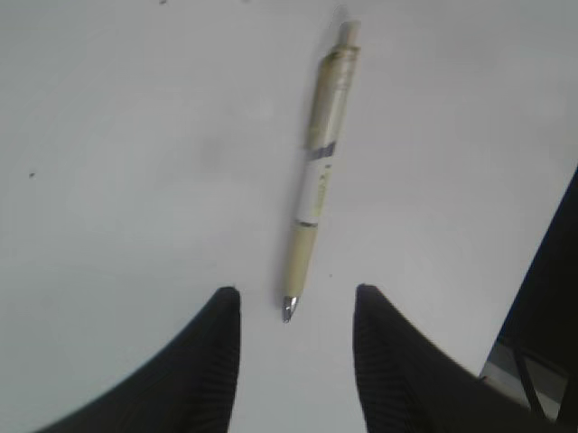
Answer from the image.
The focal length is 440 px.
Q: Should the TCP slide left or right to align with the pen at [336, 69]?
(1) right (2) left
A: 1
Q: Along the direction of approach, how far does the pen lie ahead of the tips?
(1) 4.3 in (2) 8.5 in
A: 1
Q: on the wrist cam picture how far up or down is the pen from where the fingers aim
(1) down: 2.2 in (2) up: 2.2 in
A: 2
